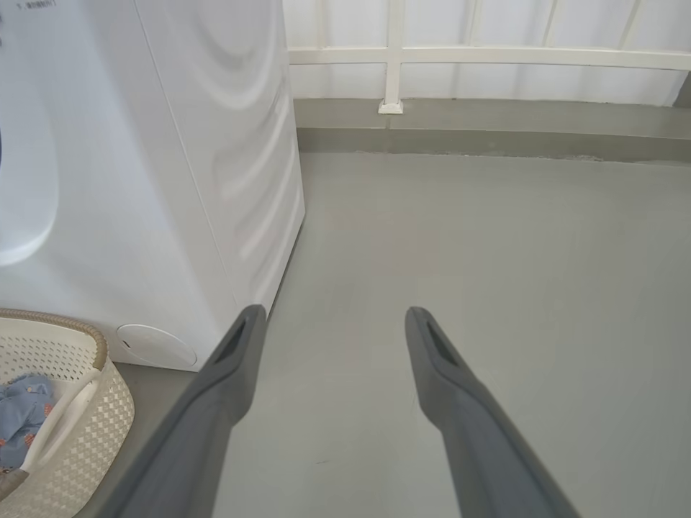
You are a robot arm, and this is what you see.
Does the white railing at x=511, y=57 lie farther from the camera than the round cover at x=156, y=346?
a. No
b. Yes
b.
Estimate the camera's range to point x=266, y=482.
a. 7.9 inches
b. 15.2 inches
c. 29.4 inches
b.
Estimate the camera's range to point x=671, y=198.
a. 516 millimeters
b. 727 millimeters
b.
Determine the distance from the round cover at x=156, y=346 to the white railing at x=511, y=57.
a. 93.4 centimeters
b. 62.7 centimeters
a.
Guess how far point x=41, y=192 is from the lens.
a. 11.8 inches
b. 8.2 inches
a.
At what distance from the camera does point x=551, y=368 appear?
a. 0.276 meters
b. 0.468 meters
b.
